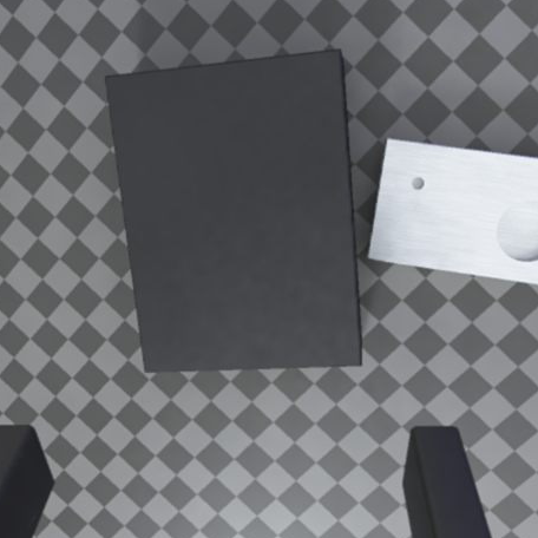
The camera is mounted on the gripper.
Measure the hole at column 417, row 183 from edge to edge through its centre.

About 0.2 inches.

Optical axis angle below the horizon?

About 75°.

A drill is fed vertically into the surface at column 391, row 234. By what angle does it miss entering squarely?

About 0°.

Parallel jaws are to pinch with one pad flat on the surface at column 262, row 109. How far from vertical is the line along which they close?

About 0°.

